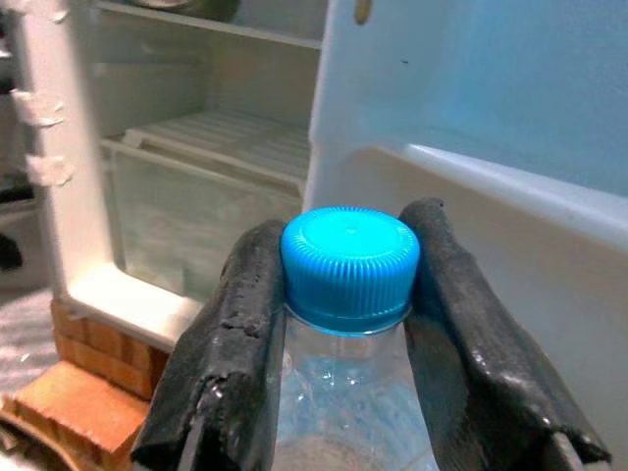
Input: the blue cap how wide
[cm]
Output: approx. 2.6 cm
Input: Please compare the bottle located at [349, 411] and the blue cap and say which is nearer to the camera.
Output: the blue cap
